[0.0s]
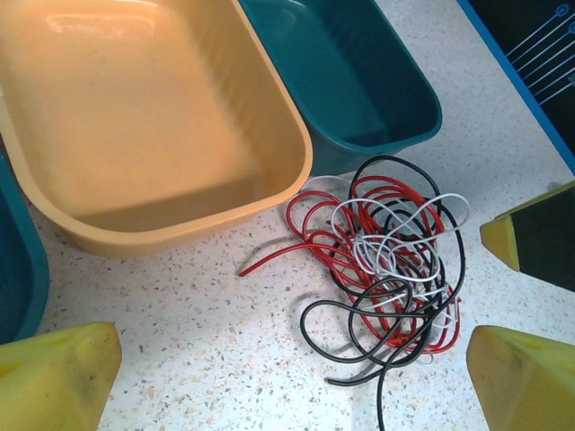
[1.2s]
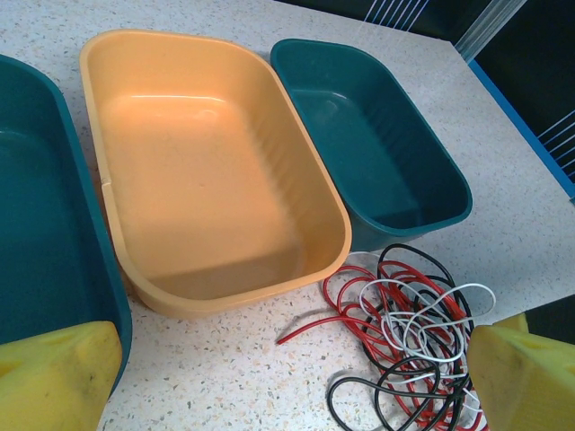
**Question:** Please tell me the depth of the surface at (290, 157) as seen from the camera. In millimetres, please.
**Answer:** 314 mm.

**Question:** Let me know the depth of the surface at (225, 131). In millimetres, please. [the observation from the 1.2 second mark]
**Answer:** 352 mm.

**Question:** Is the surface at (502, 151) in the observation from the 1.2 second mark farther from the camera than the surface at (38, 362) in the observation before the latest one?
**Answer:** Yes.

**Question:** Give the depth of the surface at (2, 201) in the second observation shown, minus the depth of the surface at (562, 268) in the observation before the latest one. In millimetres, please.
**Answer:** 50 mm.

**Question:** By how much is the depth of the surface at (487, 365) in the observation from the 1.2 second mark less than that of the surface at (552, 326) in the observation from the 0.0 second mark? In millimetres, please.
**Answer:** 280 mm.

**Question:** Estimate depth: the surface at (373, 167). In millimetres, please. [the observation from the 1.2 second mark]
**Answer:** 411 mm.

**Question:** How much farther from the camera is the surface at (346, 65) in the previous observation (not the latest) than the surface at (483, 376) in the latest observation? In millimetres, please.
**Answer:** 301 mm.

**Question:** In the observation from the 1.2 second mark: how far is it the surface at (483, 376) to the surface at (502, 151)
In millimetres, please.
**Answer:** 588 mm.

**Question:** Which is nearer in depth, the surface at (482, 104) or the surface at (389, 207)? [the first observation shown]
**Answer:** The surface at (389, 207).

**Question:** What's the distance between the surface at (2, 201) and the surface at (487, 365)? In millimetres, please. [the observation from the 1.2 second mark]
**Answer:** 293 mm.

